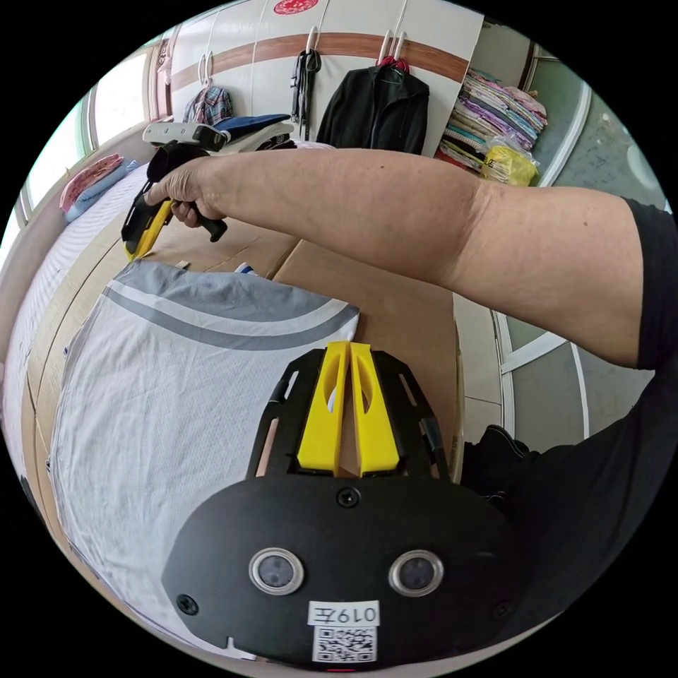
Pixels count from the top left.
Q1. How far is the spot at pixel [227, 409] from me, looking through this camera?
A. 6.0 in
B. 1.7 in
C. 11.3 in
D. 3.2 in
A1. A

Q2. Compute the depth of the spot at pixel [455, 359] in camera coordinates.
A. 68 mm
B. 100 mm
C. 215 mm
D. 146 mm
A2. C

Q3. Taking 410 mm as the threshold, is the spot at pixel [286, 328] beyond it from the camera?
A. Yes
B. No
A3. B

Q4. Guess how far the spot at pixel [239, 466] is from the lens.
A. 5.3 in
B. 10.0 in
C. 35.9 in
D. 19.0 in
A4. A

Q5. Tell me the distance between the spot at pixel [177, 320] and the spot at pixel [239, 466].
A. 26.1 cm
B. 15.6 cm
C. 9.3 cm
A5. B

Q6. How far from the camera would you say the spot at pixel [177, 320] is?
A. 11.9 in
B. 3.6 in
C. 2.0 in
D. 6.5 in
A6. D

